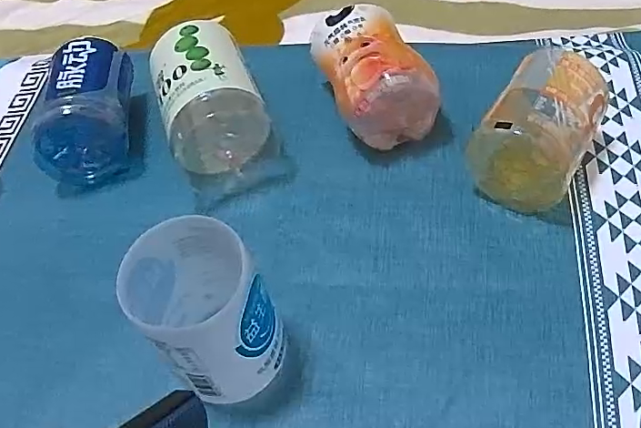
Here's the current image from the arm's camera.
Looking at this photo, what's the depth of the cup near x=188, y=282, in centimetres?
I'd estimate 29.0 centimetres.
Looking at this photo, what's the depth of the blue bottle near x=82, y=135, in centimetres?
I'd estimate 37.1 centimetres.
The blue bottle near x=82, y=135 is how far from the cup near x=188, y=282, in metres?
Best guess: 0.153 metres.
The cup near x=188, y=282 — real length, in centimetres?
It's about 8.8 centimetres long.
